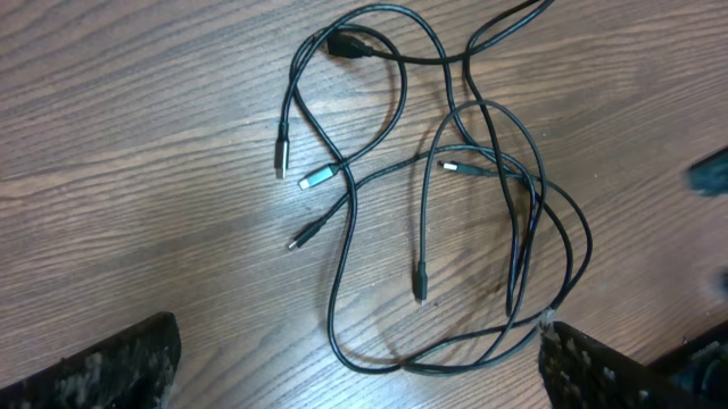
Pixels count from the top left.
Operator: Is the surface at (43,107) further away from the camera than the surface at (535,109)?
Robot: no
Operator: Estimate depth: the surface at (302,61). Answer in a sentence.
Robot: The camera is 28.8 cm from the surface at (302,61).
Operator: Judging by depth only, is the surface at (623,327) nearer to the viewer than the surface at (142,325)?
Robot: no
